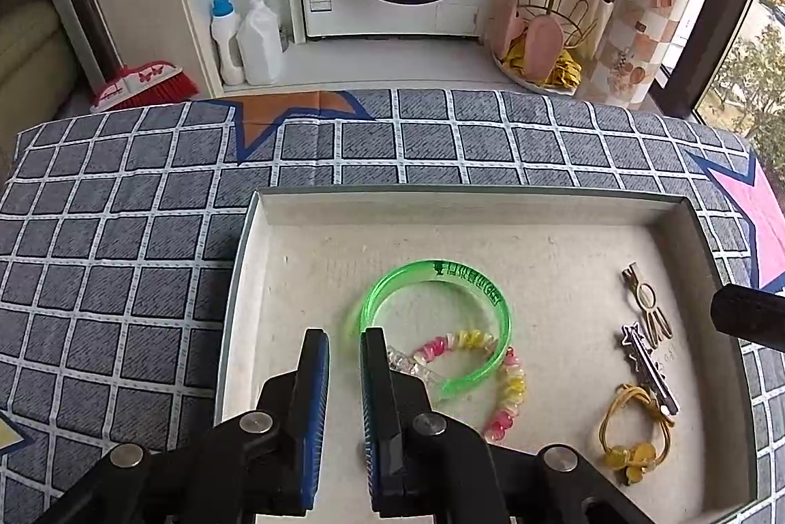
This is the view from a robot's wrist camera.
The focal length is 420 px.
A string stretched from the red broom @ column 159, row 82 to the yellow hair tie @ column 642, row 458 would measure 115.6 centimetres.
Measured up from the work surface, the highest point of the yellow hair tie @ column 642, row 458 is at 1.7 centimetres.
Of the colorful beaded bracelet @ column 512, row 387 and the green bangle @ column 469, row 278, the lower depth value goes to the colorful beaded bracelet.
